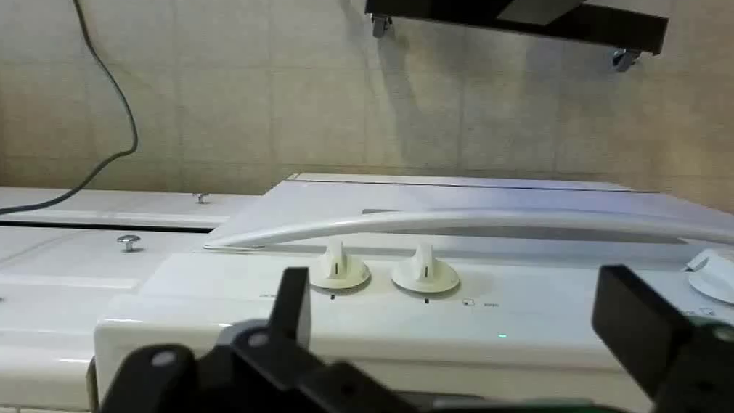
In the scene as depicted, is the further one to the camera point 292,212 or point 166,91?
point 166,91

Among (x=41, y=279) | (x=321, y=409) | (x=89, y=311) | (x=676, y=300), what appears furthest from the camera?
(x=41, y=279)

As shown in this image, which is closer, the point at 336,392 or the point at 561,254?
the point at 336,392

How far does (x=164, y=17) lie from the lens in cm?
123.9

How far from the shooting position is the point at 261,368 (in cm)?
10.5

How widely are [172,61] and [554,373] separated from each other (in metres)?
1.154

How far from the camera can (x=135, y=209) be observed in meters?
0.866

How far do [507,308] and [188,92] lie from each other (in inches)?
41.99

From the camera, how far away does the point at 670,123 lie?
1254mm

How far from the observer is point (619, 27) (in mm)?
1100

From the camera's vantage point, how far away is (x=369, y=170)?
4.245 ft

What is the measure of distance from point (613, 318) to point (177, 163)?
4.199 ft

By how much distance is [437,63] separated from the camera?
4.063ft

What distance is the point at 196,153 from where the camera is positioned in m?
1.298

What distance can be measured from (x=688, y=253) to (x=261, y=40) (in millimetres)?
1010

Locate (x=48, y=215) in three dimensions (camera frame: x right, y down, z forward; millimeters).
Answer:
(-505, 14, 832)

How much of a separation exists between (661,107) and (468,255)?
38.55 inches

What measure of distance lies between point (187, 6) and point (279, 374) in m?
1.297

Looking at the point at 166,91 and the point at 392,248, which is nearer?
the point at 392,248

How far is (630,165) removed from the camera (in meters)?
1.279

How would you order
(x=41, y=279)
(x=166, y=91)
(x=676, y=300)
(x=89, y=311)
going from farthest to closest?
(x=166, y=91), (x=41, y=279), (x=89, y=311), (x=676, y=300)

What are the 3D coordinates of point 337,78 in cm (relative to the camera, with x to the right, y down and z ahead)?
(-7.0, -30.0, 125.2)

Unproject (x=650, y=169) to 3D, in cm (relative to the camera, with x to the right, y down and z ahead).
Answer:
(67.0, -8.7, 127.9)
